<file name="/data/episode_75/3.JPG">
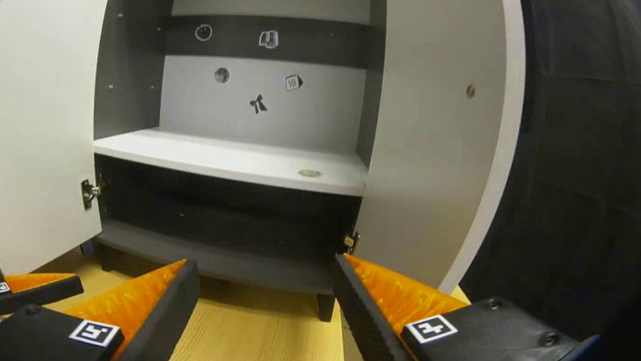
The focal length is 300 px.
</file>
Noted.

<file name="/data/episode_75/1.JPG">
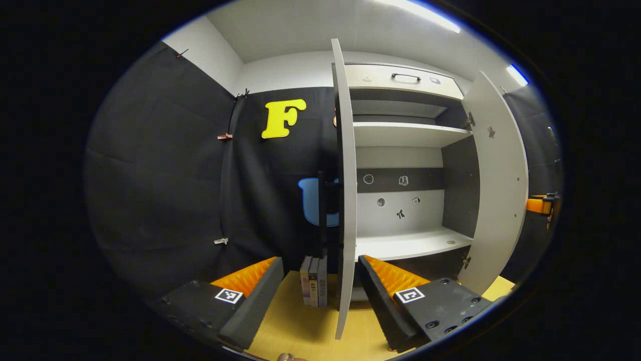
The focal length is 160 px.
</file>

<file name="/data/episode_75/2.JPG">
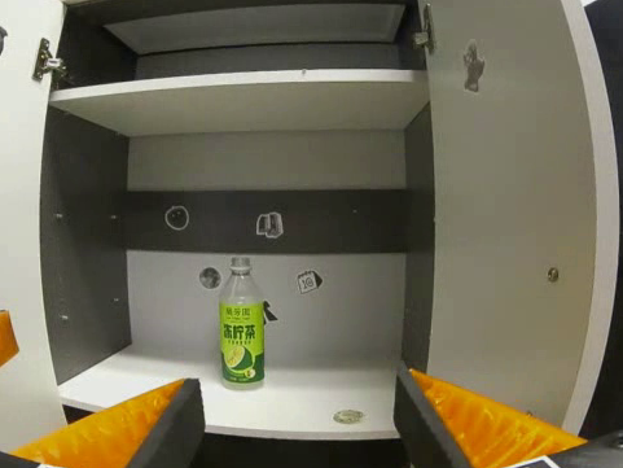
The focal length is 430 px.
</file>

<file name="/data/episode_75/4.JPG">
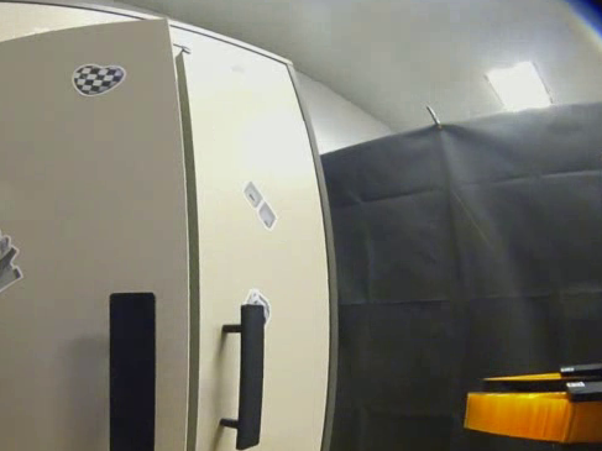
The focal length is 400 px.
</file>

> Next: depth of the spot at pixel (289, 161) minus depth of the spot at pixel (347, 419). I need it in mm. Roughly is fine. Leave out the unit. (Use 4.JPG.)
-541
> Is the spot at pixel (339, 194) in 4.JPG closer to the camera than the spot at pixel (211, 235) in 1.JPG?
no
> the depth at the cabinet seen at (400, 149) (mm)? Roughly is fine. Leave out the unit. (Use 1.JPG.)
662
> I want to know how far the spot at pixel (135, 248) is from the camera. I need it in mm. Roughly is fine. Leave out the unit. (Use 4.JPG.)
285
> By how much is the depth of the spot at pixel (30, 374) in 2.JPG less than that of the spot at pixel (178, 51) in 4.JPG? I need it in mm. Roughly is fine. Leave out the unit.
135
